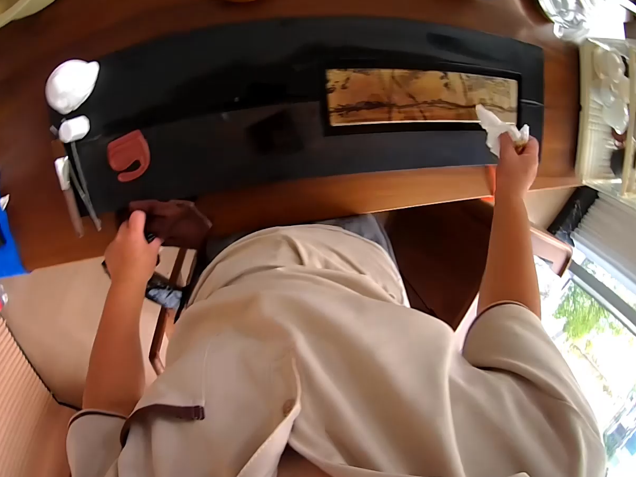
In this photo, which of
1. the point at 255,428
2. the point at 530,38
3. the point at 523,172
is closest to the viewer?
the point at 255,428

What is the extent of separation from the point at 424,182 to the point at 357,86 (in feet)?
0.733

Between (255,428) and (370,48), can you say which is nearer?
(255,428)

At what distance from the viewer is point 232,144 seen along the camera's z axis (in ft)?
1.538

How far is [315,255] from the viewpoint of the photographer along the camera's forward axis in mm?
386

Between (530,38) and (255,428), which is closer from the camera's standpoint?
(255,428)

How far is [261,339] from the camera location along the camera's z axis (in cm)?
23.3

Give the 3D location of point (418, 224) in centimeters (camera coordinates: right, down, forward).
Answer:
(42.4, -6.0, 133.2)

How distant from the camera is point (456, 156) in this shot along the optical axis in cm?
54.9

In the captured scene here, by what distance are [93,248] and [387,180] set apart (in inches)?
21.43

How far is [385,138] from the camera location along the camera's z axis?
50.8cm

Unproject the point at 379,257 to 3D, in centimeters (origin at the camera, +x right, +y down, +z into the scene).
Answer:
(9.3, 2.9, 49.1)

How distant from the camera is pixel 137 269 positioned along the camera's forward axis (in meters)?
0.421

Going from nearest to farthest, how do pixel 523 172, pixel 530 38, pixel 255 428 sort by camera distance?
pixel 255 428 < pixel 523 172 < pixel 530 38

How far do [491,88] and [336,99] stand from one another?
29.8 cm

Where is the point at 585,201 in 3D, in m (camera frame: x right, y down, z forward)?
(1.864, -0.258, 1.680)

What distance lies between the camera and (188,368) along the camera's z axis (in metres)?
0.217

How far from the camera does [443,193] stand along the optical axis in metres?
0.605

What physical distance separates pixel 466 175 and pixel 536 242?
0.506 m

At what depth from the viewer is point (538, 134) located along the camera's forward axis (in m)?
0.551

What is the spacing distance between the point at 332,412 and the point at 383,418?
0.030 meters

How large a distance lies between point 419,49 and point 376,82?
10.2 cm
